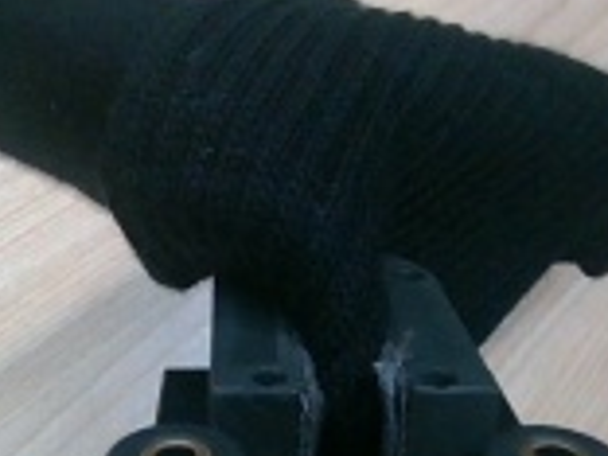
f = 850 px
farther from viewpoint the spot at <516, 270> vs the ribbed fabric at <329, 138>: The spot at <516, 270>.
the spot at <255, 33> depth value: 101mm.
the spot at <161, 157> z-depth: 98mm.
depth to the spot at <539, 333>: 227mm.
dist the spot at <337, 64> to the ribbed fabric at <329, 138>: 9mm.
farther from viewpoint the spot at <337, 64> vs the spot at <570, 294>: The spot at <570, 294>.
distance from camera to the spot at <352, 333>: 90mm.
